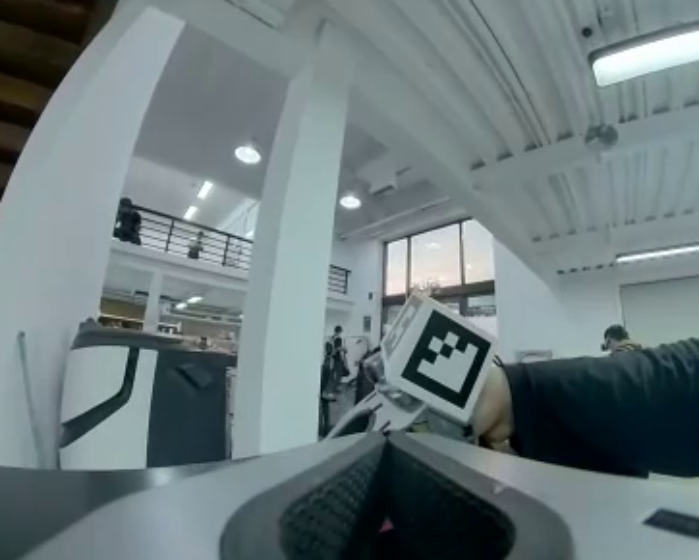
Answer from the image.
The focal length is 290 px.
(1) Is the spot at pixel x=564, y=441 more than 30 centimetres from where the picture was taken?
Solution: nope
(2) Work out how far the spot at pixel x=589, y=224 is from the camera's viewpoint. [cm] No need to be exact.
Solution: Its depth is about 291 centimetres.
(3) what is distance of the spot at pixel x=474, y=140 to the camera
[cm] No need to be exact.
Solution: 203 centimetres or so.
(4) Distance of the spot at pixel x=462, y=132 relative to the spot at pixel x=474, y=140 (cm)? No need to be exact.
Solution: I get 13 centimetres.
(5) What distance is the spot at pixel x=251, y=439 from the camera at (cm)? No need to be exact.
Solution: Somewhere near 88 centimetres.
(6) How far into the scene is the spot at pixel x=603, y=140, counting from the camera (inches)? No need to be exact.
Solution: I'd say 48 inches.
